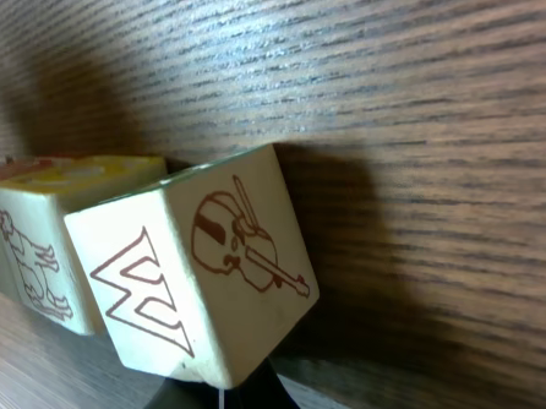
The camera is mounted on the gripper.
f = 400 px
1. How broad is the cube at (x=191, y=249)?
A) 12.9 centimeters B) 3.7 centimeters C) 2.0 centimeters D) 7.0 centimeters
B
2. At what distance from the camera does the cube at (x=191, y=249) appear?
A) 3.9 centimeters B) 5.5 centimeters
B
